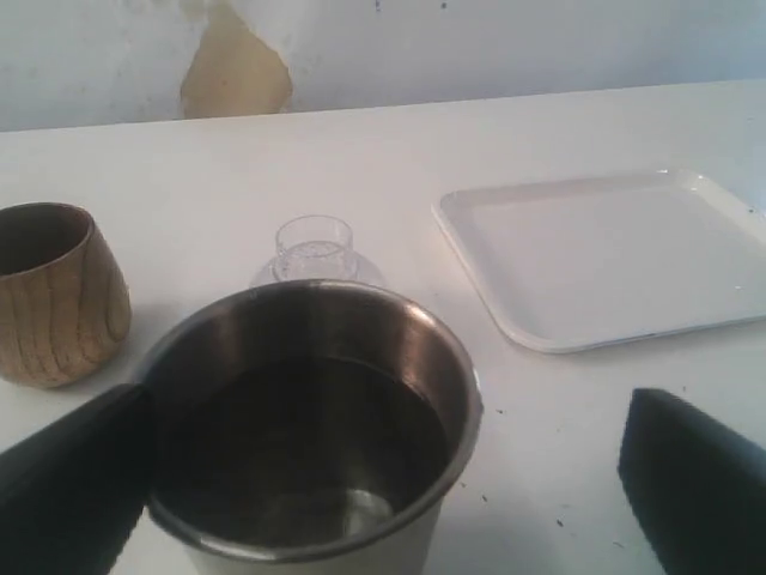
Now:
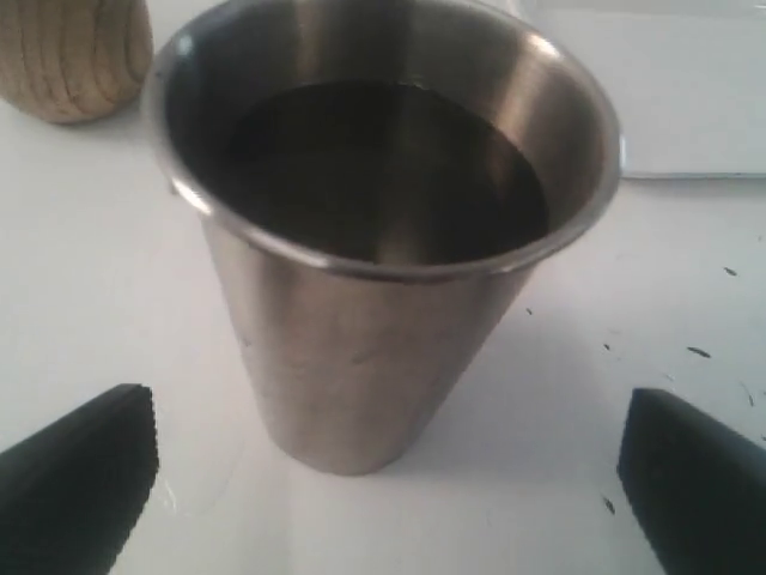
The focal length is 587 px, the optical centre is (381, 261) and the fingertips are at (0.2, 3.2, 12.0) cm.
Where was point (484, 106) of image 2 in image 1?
[387, 362]
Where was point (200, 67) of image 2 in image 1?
[155, 384]
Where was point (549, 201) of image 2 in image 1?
[446, 432]
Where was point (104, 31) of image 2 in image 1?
[87, 311]
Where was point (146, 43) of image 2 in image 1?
[123, 308]
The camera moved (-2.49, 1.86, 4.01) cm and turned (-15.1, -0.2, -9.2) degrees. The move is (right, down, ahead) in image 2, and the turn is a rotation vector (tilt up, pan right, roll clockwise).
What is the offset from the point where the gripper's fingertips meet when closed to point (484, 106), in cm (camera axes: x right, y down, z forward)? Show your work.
Match in image 1: (387, 362)
Lens distortion: small
With the camera's turn undone = (387, 362) rotated by (15.1, 0.2, 9.2) degrees = (385, 207)
Disparity in y = 207 - 106 = 101 px
Pixels from centre = 207 - 261 = -54 px
Depth = (focal length × move down - pixels from centre × move ahead) / disparity = (587 × 1.86 - (-54) × 4.01) / 101 = (1091.82 - (-216.54)) / 101 = 1308.36 / 101 = 13.0 cm
Right of the camera = (x - centre x) × depth / focal length = (484 - 381) × 13.0 / 587 = 2.3 cm
Down from the camera = (y - centre y) × depth / focal length = (106 - 261) × 13.0 / 587 = -3.4 cm
Offset = (right, down, depth) - fingertips = (2.3, -3.4, 13.0) - (0.2, 3.2, 12.0) = (2.1, -6.6, 1.0) cm
Between the fingers? no
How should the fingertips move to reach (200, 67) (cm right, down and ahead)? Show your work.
Match in image 1: (155, 384)
Lens distortion: small
With the camera's turn undone = (155, 384) rotated by (15.1, 0.2, 9.2) degrees = (156, 191)
Disparity in y = 191 - 67 = 124 px
Pixels from centre = 191 - 261 = -70 px
Depth = (focal length × move down - pixels from centre × move ahead) / disparity = (587 × 1.86 - (-70) × 4.01) / 124 = (1091.82 - (-280.7)) / 124 = 1372.52 / 124 = 11.1 cm
Right of the camera = (x - centre x) × depth / focal length = (200 - 381) × 11.1 / 587 = -3.4 cm
Down from the camera = (y - centre y) × depth / focal length = (67 - 261) × 11.1 / 587 = -3.7 cm
Offset = (right, down, depth) - fingertips = (-3.4, -3.7, 11.1) - (0.2, 3.2, 12.0) = (-3.6, -6.9, -0.9) cm
Between the fingers? no
